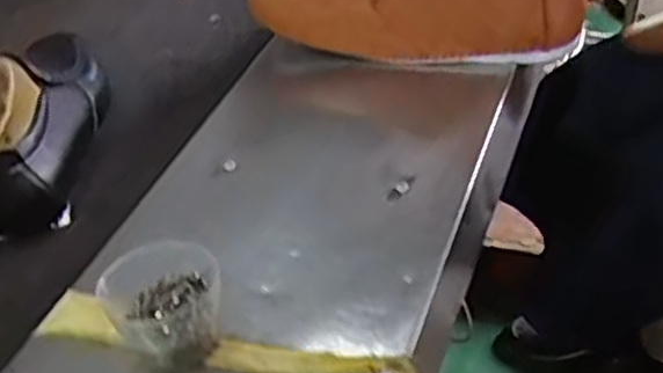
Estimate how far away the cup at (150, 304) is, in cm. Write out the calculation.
Opposite edges: (161, 239), (161, 368)
Real size: about 7.1 cm
Size in the image = 368 - 239 = 129 px
Focal length: about 820 px
Distance = focal length * real size / size in the image = 820 * 7.1 / 129 = 45.1 cm
